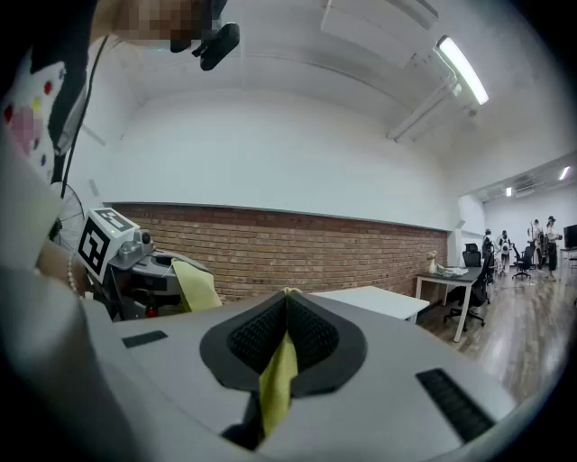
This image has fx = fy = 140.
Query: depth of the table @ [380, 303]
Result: roughly 0.77 m
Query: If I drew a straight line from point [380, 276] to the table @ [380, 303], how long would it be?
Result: roughly 0.79 m
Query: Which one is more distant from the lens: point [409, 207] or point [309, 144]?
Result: point [409, 207]
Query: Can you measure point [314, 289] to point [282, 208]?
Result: roughly 0.82 m
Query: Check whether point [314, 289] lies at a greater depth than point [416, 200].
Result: no
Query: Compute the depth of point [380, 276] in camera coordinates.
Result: roughly 1.41 m
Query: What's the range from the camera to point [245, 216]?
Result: roughly 1.21 m
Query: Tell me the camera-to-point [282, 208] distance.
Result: roughly 1.14 m
